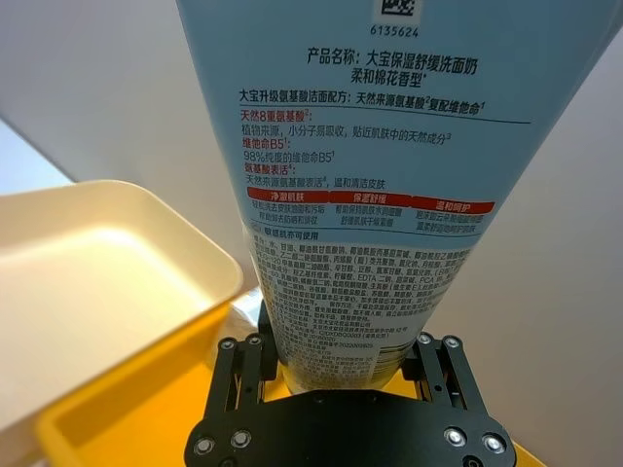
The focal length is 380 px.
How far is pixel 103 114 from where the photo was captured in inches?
20.79

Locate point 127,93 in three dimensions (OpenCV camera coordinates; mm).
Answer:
(-241, -182, 493)

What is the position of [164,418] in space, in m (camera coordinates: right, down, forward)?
(-0.140, 0.175, 0.357)

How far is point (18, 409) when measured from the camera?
1.057 ft

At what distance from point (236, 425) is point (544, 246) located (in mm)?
271

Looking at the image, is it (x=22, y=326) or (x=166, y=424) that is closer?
(x=166, y=424)

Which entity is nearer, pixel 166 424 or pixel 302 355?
pixel 302 355

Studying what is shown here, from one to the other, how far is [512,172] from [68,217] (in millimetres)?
533

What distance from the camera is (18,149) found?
0.613 m

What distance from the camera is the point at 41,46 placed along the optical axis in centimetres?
55.6

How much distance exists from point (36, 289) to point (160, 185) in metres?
0.185

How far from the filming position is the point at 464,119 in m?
0.067

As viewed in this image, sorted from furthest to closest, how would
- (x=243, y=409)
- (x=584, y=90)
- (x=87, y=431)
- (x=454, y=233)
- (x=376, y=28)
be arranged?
(x=87, y=431) > (x=584, y=90) > (x=243, y=409) > (x=454, y=233) > (x=376, y=28)

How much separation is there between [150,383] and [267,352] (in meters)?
0.257

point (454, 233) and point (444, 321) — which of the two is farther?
point (444, 321)

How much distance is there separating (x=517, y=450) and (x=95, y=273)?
1.609ft

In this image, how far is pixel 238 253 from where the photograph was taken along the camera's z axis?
464 mm

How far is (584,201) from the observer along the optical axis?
0.270m

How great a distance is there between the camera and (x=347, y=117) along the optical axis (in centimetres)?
6.7

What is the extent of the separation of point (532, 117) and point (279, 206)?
51 mm

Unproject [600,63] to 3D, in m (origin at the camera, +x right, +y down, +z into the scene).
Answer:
(0.186, -0.111, 0.246)

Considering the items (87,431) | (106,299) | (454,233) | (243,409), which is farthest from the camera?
(106,299)

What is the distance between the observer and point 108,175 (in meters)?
0.559
